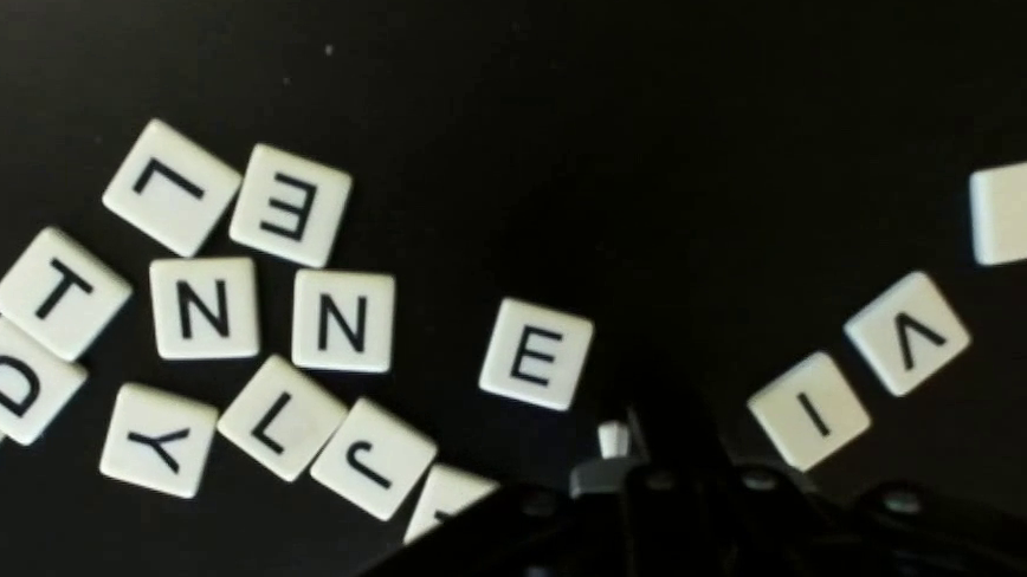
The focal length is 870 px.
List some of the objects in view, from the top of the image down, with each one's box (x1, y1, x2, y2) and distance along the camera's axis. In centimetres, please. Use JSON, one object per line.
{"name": "blank white tile", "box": [102, 119, 241, 257], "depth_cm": 16.0}
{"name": "blank white tile", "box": [230, 143, 351, 268], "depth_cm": 16.2}
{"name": "blank white tile", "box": [150, 257, 260, 359], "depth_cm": 16.5}
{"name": "blank white tile", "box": [291, 270, 395, 372], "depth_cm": 16.7}
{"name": "blank white tile", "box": [845, 272, 970, 396], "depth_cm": 17.4}
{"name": "blank white tile", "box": [479, 298, 594, 411], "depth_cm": 17.0}
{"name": "blank white tile", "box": [748, 352, 871, 472], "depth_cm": 17.6}
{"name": "blank white tile", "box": [217, 355, 348, 481], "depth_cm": 17.0}
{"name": "blank white tile", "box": [99, 383, 219, 499], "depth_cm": 16.9}
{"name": "blank white tile", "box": [310, 398, 438, 520], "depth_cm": 17.2}

